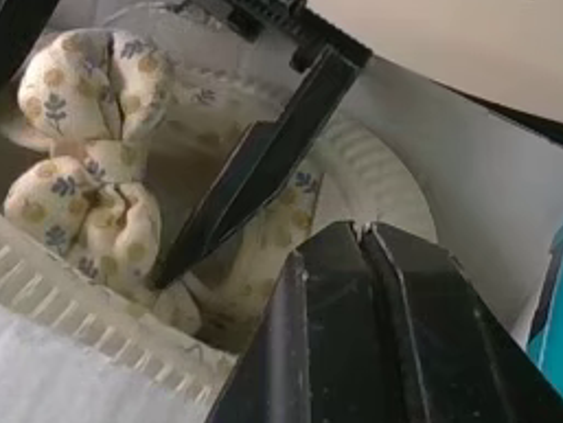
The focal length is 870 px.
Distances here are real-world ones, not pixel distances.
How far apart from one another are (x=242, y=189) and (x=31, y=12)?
76 mm

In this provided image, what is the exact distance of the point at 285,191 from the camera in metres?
0.225

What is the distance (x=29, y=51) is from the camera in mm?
238

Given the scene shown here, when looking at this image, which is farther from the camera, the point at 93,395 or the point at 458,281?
the point at 93,395

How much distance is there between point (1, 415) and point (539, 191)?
16.0cm

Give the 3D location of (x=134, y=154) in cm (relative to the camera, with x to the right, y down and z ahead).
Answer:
(-3.5, -1.4, 20.7)

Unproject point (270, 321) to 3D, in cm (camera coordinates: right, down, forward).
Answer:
(-0.1, 0.9, 7.5)

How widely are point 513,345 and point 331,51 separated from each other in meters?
0.145

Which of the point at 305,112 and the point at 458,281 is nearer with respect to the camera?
the point at 458,281

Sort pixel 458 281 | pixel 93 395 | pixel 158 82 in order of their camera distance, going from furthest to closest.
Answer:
pixel 158 82 → pixel 93 395 → pixel 458 281

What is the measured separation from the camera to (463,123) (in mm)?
243

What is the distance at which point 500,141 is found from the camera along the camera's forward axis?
24.0 centimetres

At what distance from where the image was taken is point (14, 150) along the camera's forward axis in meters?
0.230

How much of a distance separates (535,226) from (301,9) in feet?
0.299

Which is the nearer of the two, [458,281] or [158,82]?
[458,281]

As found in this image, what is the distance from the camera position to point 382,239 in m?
0.082

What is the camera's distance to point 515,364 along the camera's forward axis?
0.069m

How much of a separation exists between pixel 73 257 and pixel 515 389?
149mm

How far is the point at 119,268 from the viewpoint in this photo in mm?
201

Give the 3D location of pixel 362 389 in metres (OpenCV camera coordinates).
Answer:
(0.006, 0.013, 0.062)

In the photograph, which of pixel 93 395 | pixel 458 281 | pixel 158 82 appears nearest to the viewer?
pixel 458 281

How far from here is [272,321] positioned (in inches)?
2.94

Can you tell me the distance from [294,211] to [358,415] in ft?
0.540
